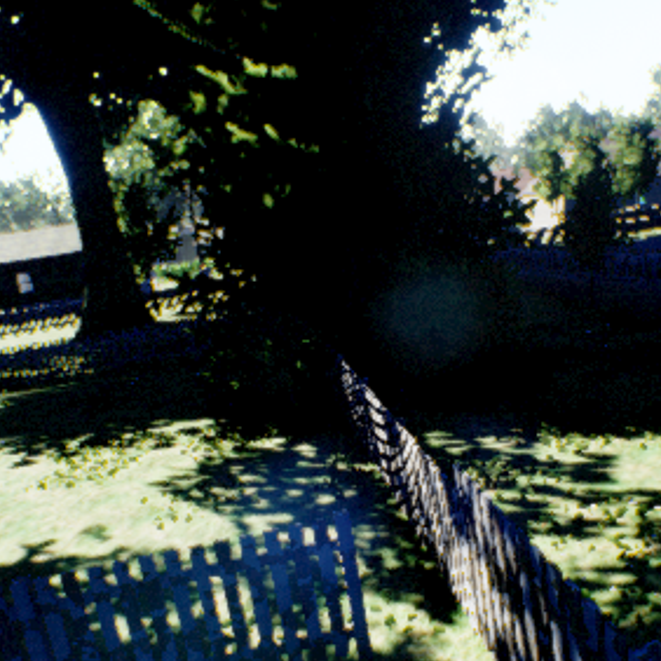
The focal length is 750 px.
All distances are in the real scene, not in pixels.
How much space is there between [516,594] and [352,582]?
1695mm

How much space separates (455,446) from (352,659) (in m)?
5.61

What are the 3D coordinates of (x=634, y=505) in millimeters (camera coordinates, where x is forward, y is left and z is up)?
(8145, -3450, -1999)

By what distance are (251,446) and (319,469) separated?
2308 mm

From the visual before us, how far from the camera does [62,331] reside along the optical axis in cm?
4388

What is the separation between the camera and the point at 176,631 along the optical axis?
711 centimetres

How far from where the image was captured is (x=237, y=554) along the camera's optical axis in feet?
28.5

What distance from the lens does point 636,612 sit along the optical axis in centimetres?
603

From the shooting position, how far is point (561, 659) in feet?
13.1

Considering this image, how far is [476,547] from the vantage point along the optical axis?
5.56 meters

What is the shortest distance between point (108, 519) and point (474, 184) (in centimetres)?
2179

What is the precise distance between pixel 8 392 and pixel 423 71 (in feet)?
55.3

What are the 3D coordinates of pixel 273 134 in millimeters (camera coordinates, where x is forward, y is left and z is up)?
(12606, 888, 3084)

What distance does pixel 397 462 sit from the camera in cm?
874

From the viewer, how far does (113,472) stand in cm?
1304

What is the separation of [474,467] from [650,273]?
1686cm

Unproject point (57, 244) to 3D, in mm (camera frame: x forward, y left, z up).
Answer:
(60963, 21112, 6287)

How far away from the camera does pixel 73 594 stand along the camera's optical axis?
5706mm
